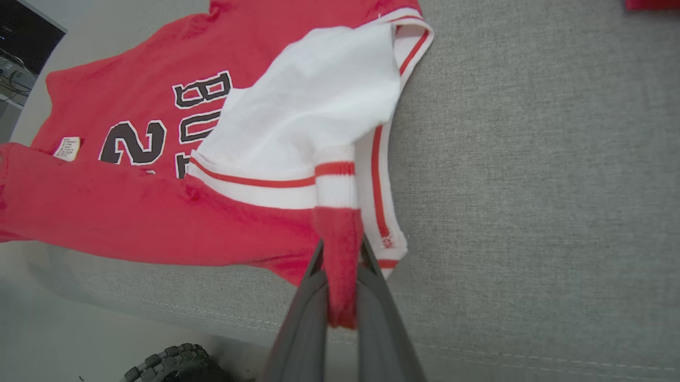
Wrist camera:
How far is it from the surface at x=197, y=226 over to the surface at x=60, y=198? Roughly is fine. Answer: 15 centimetres
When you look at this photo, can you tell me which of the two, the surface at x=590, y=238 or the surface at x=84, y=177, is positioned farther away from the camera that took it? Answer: The surface at x=84, y=177
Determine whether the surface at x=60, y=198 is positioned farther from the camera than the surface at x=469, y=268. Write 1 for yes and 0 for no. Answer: 1
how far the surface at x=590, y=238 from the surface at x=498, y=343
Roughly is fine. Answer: 6 centimetres
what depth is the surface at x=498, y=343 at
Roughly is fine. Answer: 11 centimetres
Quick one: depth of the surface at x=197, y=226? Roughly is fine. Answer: 16 centimetres
